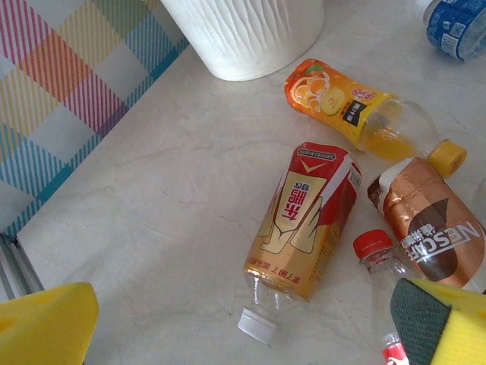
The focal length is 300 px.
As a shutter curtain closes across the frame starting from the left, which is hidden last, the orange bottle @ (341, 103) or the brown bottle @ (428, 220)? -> The brown bottle.
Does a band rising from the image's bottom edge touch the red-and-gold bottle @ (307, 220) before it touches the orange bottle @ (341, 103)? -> Yes.
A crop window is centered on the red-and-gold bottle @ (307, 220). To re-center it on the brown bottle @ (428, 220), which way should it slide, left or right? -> Right.
